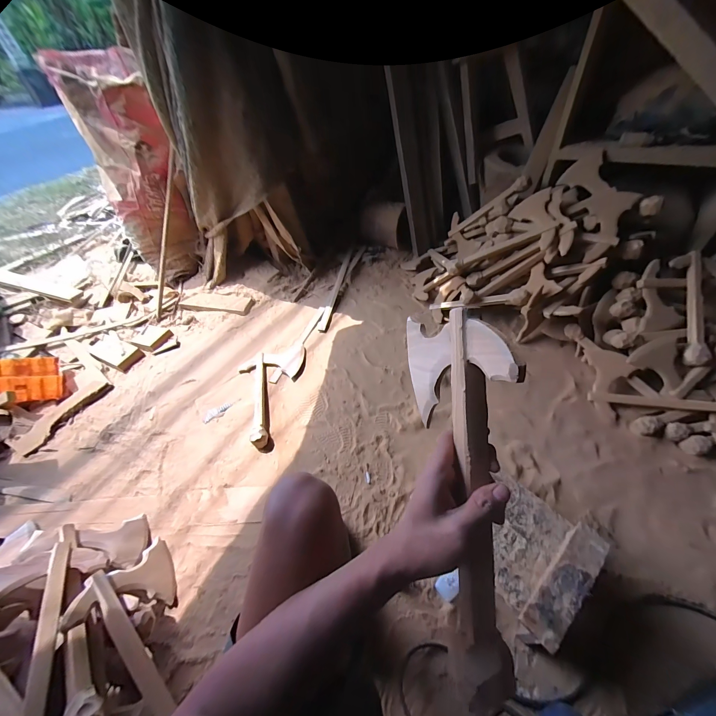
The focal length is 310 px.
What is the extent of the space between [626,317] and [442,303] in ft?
1.979

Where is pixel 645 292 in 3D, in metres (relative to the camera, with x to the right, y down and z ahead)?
(0.923, -0.209, 0.990)

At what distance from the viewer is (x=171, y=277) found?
1.462 m

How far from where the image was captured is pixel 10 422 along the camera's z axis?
0.924m

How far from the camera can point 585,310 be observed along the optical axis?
108.2cm

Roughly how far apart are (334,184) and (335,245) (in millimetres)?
265

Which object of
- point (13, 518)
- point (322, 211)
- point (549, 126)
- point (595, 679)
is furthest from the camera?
point (322, 211)

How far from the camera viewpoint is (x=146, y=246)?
1.407 meters

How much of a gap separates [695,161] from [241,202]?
154.2 centimetres

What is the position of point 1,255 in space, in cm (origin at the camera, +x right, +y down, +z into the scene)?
(-221.4, -63.9, 191.7)

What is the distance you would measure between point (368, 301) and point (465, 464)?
1142 mm

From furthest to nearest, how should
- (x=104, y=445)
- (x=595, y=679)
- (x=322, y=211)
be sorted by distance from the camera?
(x=322, y=211)
(x=104, y=445)
(x=595, y=679)

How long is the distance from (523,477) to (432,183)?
1300 mm

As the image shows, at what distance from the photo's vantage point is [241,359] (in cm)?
115.9

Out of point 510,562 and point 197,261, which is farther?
point 197,261

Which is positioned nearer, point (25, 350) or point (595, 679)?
point (595, 679)

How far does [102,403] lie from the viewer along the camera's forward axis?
1.051 meters

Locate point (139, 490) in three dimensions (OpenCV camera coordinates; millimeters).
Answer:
(-608, 369, 858)

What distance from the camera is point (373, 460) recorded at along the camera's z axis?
90.6 cm

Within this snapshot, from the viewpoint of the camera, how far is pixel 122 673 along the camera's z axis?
0.605m

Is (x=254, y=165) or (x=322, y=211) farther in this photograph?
(x=322, y=211)

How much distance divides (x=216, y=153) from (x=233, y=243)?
1.315 ft

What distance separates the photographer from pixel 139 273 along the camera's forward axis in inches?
61.38
